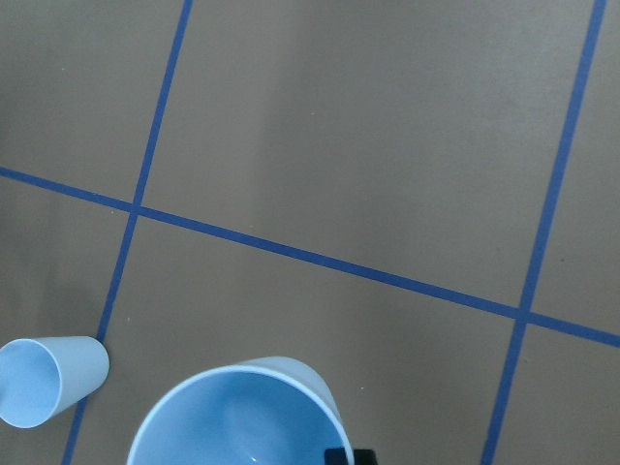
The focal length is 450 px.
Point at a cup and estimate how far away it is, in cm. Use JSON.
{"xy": [48, 373], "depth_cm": 43.4}
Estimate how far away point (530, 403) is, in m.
0.388
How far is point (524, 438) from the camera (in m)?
0.387
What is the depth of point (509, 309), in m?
0.397
